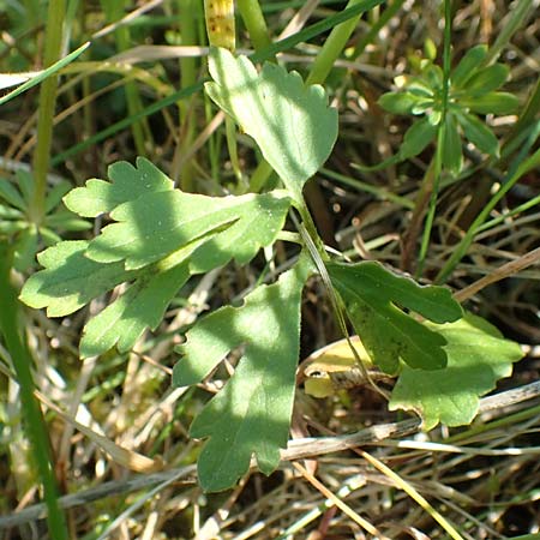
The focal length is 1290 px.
The palmate leaf at x=145, y=250, length end to end?
a. 151 millimeters b. 72 millimeters c. 34 millimeters d. 319 millimeters
-> c. 34 millimeters
